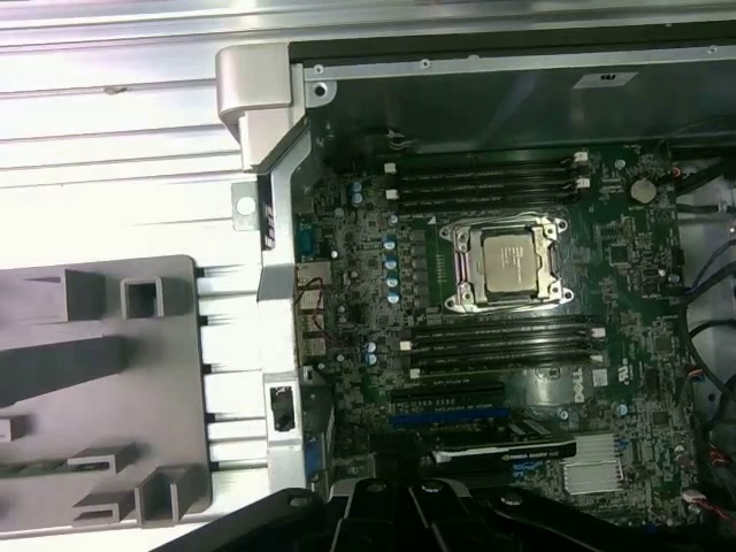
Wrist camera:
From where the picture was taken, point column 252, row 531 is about 9.6cm away.
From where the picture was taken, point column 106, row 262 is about 36.7cm away.
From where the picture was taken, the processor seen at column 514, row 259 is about 35.3cm away.
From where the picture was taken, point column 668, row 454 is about 35.8cm away.
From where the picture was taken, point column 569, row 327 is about 35.7cm away.
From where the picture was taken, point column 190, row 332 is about 36.6cm away.
